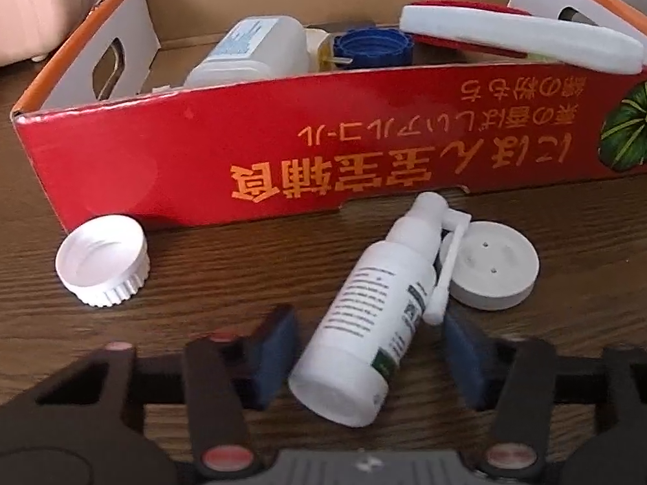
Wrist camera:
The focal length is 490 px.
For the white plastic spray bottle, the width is 3 cm.
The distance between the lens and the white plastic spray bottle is 13 cm.
